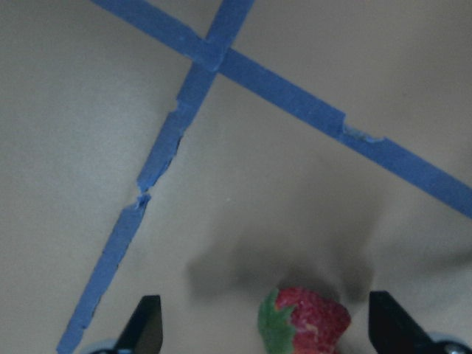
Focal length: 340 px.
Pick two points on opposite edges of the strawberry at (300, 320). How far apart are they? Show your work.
Real span ≈ 3.7 cm
Edge pixels: (258, 320), (349, 320)
Span in the image = 349 − 258 = 91 px
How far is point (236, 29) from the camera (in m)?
0.125
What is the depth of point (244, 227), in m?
0.147
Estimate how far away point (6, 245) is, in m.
0.166
